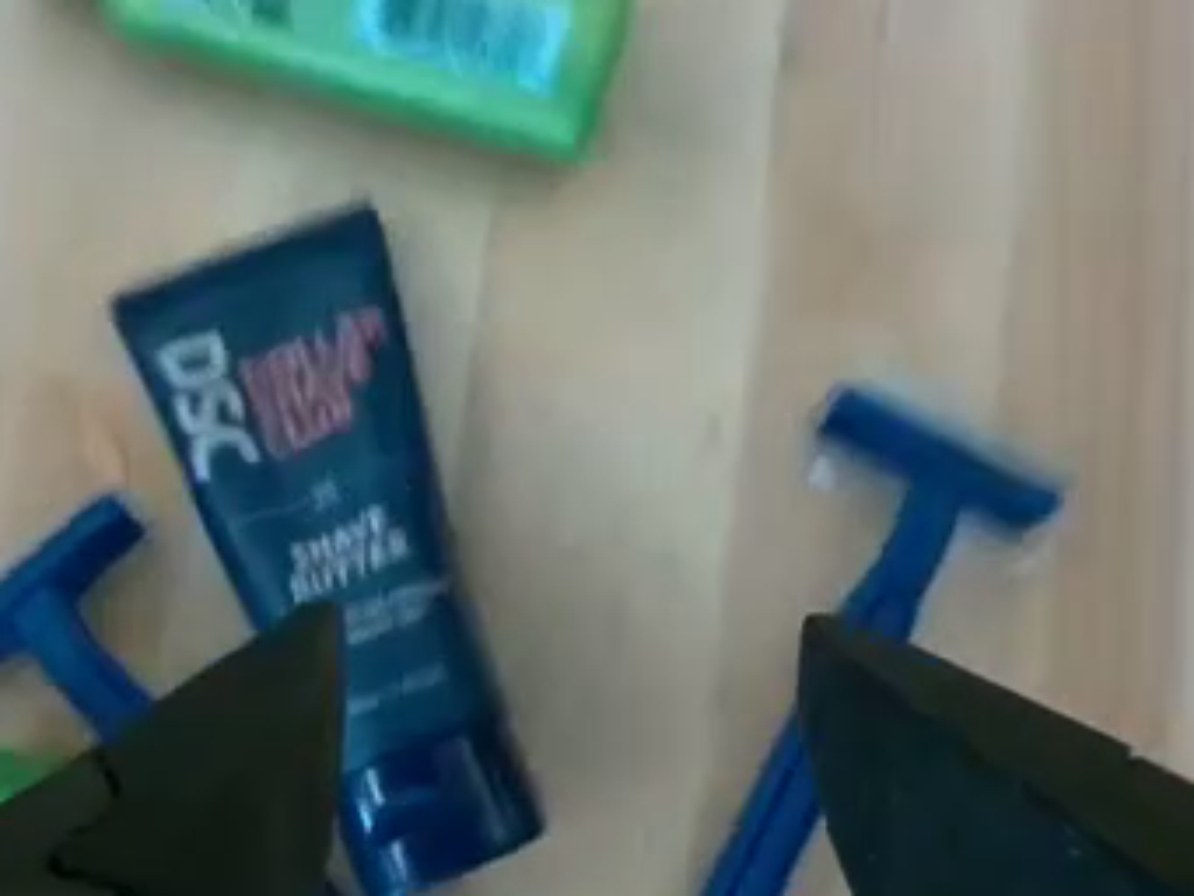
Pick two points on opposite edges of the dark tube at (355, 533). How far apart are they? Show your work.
Physical span ≈ 10.2 cm
Opposite edges: (238, 254), (492, 858)
Span in pixels = √((492 − 238)² + (858 − 254)²) = 655 px
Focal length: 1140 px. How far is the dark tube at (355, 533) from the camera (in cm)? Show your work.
Depth = focal length × physical span / span in pixels = 1140 × 10.2 / 655 = 17.8 cm
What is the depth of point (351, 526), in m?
0.172
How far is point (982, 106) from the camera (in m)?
0.204
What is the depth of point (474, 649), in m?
0.175
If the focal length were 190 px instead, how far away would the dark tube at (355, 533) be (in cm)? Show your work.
Depth = focal length × physical span / span in pixels = 190 × 10.2 / 655 = 3.0 cm
